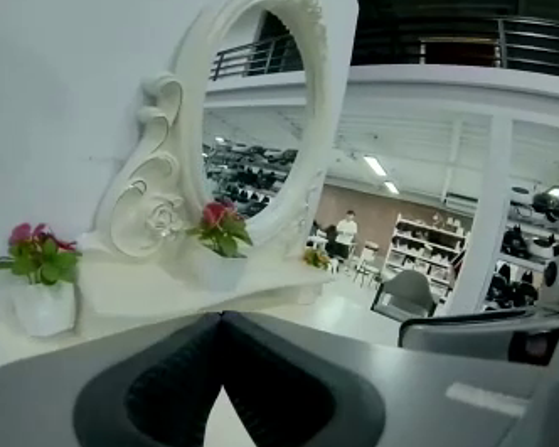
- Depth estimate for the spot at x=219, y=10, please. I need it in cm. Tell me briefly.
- From where the picture was taken, the spot at x=219, y=10 is about 36 centimeters away.
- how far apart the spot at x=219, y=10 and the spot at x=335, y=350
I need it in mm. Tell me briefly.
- The distance separating the spot at x=219, y=10 and the spot at x=335, y=350 is roughly 525 millimeters.
